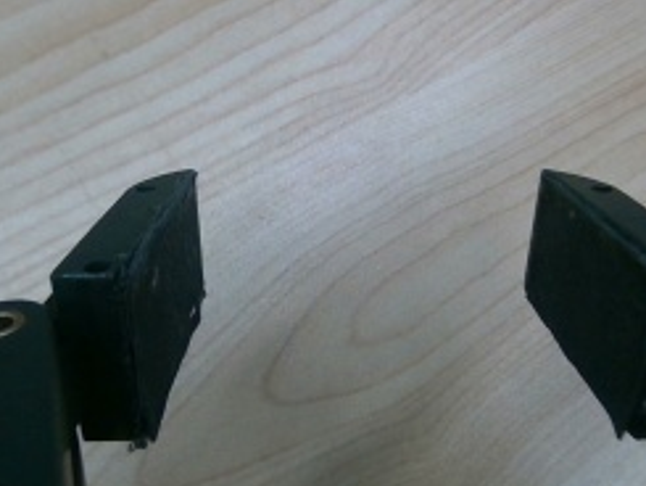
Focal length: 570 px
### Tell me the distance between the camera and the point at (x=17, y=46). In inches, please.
6.2 inches

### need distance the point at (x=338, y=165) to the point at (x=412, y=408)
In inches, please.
2.4 inches

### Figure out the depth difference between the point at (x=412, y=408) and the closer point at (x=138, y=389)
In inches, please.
1.7 inches

